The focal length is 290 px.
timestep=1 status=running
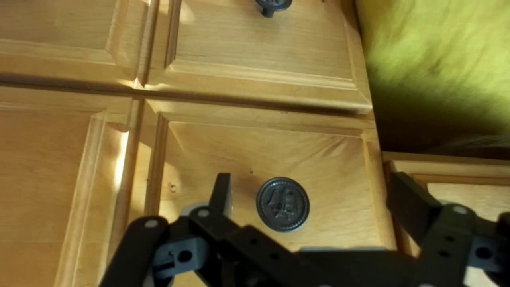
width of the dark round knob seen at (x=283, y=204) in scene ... 31mm
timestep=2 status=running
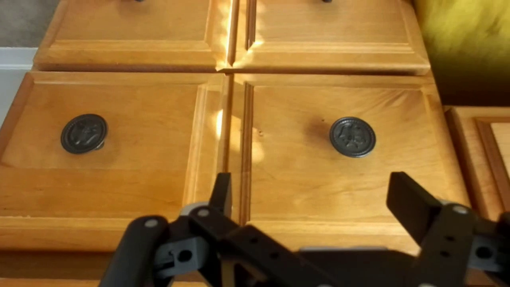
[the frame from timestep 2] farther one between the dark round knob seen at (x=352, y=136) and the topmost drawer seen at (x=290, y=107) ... the topmost drawer
